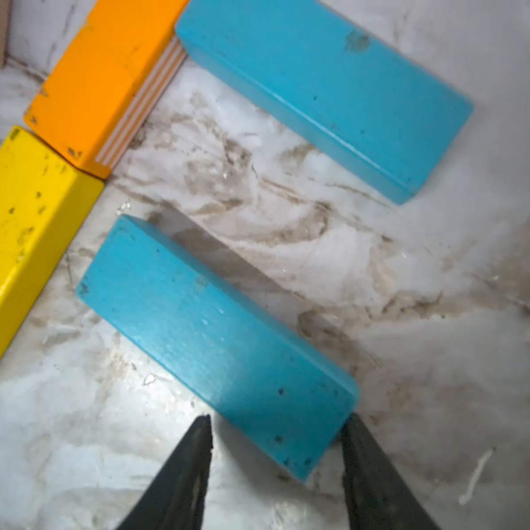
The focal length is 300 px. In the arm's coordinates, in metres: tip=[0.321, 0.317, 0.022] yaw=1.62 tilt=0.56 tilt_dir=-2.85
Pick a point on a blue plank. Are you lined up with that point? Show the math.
Blue plank: at (249, 367)
Going straight down, the gripper lands at: (279, 432)
Offset right in the image: about -0.007 m
Offset up in the image: about 0.021 m
Image right, in the arm's axes = (cos(yaw), sin(yaw)) = (cos(1.62), sin(1.62)) = (-0.049, 0.999)
Image up, in the arm's axes = (-sin(yaw), cos(yaw)) = (-0.999, -0.049)
Move = offset right * image right + offset up * image up = -0.007 * (-0.049, 0.999) + 0.021 * (-0.999, -0.049) = (-0.021, -0.008) m
Goal = tip + move = (0.321, 0.317) + (-0.021, -0.008) = (0.300, 0.309) m
Length of the move = sqrt((-0.021)^2 + (-0.008)^2) = 0.022 m
Lined up (within 0.02 m)? 0.022 >= 0.02, so no
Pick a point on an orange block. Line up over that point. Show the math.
Orange block: at (105, 85)
Going straight down, the gripper lands at: (279, 432)
Offset right in the image: about -0.055 m
Offset up in the image: about 0.104 m
Image right, in the arm's axes = (cos(yaw), sin(yaw)) = (cos(1.62), sin(1.62)) = (-0.049, 0.999)
Image up, in the arm's axes = (-sin(yaw), cos(yaw)) = (-0.999, -0.049)
Move = offset right * image right + offset up * image up = -0.055 * (-0.049, 0.999) + 0.104 * (-0.999, -0.049) = (-0.101, -0.060) m
Goal = tip + move = (0.321, 0.317) + (-0.101, -0.060) = (0.220, 0.257) m
Length of the move = sqrt((-0.101)^2 + (-0.060)^2) = 0.117 m
Lined up to begin with (within 0.02 m)? 0.117 >= 0.02, so no
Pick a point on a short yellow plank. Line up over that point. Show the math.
Short yellow plank: at (34, 197)
Going straight down, the gripper lands at: (279, 432)
Offset right in the image: about -0.080 m
Offset up in the image: about 0.070 m
Image right, in the arm's axes = (cos(yaw), sin(yaw)) = (cos(1.62), sin(1.62)) = (-0.049, 0.999)
Image up, in the arm's axes = (-sin(yaw), cos(yaw)) = (-0.999, -0.049)
Move = offset right * image right + offset up * image up = -0.080 * (-0.049, 0.999) + 0.070 * (-0.999, -0.049) = (-0.066, -0.083) m
Goal = tip + move = (0.321, 0.317) + (-0.066, -0.083) = (0.255, 0.234) m
Length of the move = sqrt((-0.066)^2 + (-0.083)^2) = 0.106 m
Lined up to begin with (within 0.02 m)? 0.106 >= 0.02, so no
